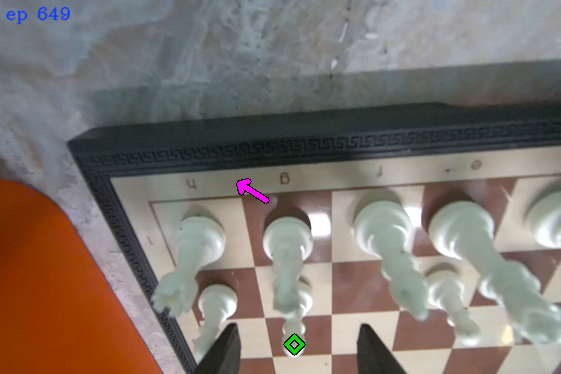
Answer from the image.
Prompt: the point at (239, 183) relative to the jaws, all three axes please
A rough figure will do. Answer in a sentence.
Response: Measured from the fingertips in the gripper frame, the point at (239, 183) lies 1 inch to the left, 2 inches up and 1 inch forward.

